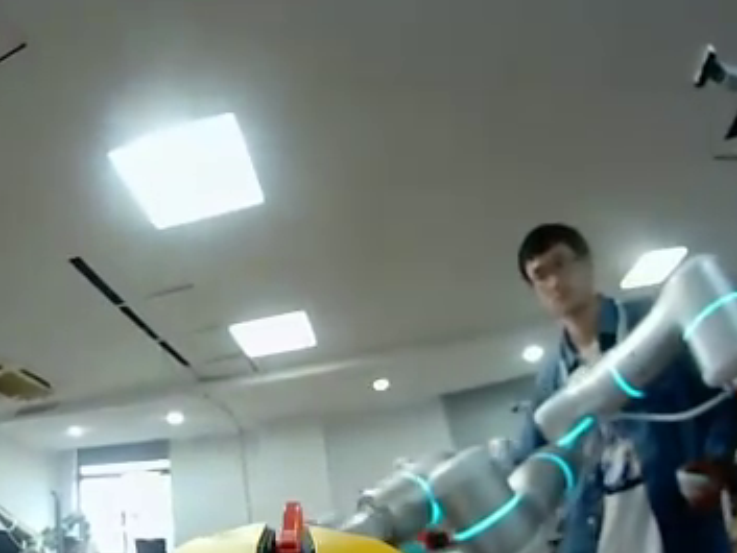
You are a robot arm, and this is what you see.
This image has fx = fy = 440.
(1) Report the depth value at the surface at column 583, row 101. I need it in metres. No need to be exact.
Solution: It's roughly 2.01 metres from the lens.
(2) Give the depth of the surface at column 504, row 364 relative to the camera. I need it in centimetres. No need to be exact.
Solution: I'd estimate 518 centimetres.
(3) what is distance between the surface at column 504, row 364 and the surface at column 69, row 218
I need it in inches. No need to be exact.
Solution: Somewhere around 188 inches.
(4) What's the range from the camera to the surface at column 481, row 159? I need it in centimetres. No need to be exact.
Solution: About 229 centimetres from the camera.
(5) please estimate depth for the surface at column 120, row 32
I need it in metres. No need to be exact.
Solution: Close to 1.23 metres.
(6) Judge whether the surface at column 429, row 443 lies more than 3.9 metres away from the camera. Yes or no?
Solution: yes
